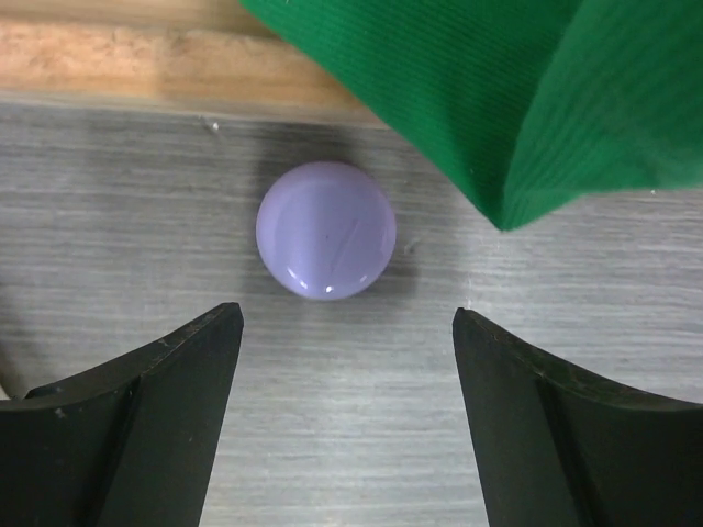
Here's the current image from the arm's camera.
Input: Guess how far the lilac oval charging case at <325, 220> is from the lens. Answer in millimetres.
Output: 144 millimetres
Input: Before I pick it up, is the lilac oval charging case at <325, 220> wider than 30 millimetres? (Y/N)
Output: Y
